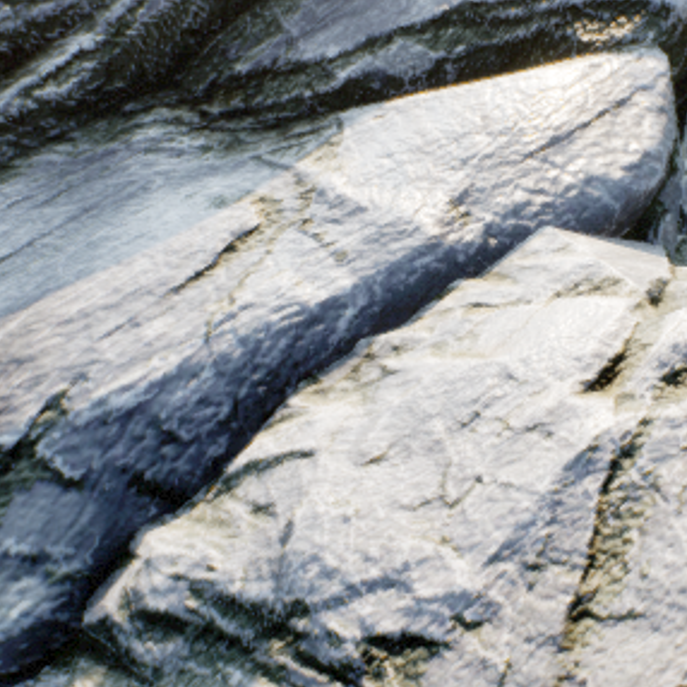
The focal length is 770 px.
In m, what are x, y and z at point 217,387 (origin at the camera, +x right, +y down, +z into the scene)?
(-0.82, 0.28, 5.69)

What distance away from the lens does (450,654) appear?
3.25 meters

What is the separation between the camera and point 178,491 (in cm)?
557

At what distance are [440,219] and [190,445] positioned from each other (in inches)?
92.9

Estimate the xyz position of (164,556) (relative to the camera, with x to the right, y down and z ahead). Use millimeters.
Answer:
(-955, 1180, 4813)

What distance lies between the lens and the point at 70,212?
8.20m

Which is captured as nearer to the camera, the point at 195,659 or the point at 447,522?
the point at 447,522

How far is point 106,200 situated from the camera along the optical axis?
8.09m

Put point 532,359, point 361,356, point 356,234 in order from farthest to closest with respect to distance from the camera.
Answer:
point 356,234 → point 361,356 → point 532,359

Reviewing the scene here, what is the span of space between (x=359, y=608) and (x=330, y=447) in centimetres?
111

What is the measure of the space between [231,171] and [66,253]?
1.63 metres

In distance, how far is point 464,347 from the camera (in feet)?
14.8

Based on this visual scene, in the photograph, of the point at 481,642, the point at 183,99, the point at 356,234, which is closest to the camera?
the point at 481,642

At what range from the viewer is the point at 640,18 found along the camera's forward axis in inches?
260

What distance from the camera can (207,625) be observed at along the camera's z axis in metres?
4.35

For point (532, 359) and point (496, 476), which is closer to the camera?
point (496, 476)

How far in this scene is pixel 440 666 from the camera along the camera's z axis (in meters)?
3.24

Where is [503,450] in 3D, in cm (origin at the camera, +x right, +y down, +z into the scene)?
(79, 51, 370)

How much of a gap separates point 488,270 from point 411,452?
5.91ft

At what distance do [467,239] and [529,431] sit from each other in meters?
2.14

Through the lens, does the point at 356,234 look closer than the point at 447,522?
No

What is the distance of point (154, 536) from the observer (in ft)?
17.2

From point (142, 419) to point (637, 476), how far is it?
368cm
